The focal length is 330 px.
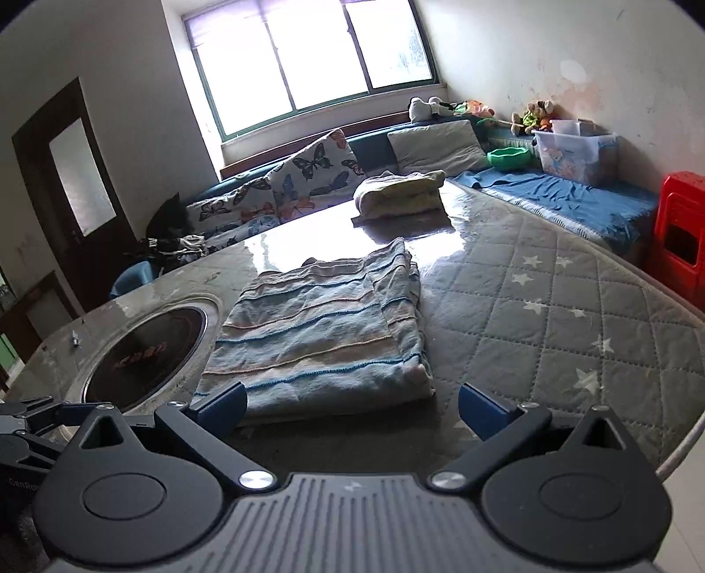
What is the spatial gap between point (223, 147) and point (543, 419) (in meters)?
2.984

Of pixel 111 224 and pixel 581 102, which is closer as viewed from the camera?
pixel 581 102

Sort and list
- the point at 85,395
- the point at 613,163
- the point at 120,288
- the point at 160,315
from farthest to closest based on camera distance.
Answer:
the point at 120,288 → the point at 613,163 → the point at 160,315 → the point at 85,395

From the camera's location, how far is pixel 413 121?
2020mm

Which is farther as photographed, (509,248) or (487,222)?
(487,222)

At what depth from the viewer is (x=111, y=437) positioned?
2.64 inches

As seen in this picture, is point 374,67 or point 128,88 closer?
point 128,88

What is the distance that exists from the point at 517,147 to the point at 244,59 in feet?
7.913

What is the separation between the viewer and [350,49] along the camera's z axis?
2284mm

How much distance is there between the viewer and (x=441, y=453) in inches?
7.08

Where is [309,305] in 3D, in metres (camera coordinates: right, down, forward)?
(-0.044, 0.000, 0.312)

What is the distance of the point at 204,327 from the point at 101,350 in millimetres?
254

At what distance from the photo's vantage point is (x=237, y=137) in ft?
7.933

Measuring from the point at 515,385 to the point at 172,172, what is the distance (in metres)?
2.409

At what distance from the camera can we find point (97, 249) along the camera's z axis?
7.058 feet

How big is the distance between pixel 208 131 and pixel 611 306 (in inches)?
103.44

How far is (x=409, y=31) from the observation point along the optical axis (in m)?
2.232

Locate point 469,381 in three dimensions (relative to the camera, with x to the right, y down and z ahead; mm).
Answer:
(82, 55, 218)

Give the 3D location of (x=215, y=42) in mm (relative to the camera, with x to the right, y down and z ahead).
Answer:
(-1265, -2401, 2027)

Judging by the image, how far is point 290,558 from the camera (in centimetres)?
3.6

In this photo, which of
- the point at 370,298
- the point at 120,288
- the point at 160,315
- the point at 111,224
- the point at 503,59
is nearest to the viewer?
the point at 370,298

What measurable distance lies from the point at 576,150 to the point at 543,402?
1552 mm

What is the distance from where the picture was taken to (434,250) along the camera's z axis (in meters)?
0.393
